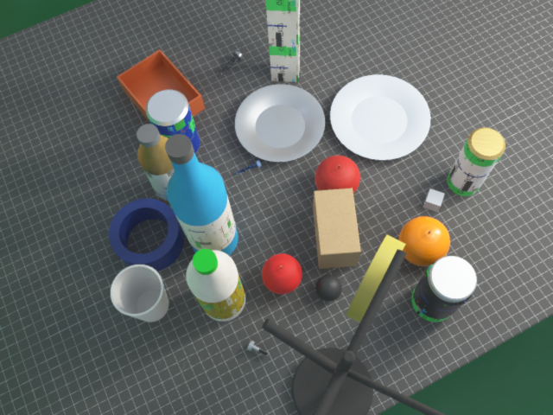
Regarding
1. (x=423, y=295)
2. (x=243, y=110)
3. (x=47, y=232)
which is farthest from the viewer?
(x=243, y=110)

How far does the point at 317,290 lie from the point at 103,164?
42.8 centimetres

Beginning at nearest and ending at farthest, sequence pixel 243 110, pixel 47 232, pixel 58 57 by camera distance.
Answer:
1. pixel 47 232
2. pixel 243 110
3. pixel 58 57

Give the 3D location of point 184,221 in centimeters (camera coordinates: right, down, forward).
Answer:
(-12.3, 1.9, 76.2)

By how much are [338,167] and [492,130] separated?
0.229 m

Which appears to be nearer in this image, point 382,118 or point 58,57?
point 382,118

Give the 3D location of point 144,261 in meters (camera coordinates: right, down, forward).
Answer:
(-0.197, 0.081, 0.856)

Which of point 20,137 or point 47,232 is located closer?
point 47,232

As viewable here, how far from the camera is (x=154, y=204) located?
2.930ft

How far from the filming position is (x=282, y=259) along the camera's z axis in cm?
84.4

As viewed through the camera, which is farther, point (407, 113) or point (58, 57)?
point (58, 57)

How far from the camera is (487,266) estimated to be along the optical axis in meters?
0.884

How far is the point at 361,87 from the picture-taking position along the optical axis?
100.8cm

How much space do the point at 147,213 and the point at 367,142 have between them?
38.6 cm

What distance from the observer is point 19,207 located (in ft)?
3.126

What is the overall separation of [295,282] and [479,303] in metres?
0.281

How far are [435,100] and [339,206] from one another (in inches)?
11.85

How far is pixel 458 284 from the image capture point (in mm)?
745

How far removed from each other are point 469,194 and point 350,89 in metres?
0.274

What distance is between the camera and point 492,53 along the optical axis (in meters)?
1.042

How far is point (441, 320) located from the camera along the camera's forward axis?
2.755ft

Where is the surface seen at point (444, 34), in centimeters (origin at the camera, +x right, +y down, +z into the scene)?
(31.2, -32.2, 106.2)

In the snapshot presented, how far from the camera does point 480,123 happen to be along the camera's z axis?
0.985 meters
